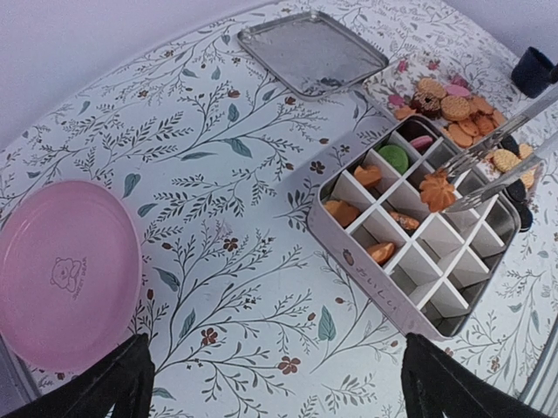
Left/right offset of the pink plate near (71, 261) with respect to the end effector? Tell me briefly. Answer: 21.5 cm to the left to line up with the pink plate near (71, 261).
To get my fingers lined up with the orange cookie near (464, 139), which way and how far do I move sideways? Tell me briefly. Answer: Something like 26.4 cm to the right.
How far laterally do the gripper fingers have to travel to be aligned with the golden cookie near (456, 109)? Tell me briefly. Answer: It comes to 26.4 cm to the right.
how far ahead of the gripper tips is the pink plate near (71, 261) along its axis
Tell me briefly. Answer: 14.2 cm or so.
if the hand moves 65 cm straight ahead, does it still fall short of the golden cookie near (456, 109)
Reply YES or NO. Answer: NO
wrist view, how much up or down to line the jaws with the orange cookie near (464, 139)? Tell me briefly. Answer: Move 1.7 cm up.
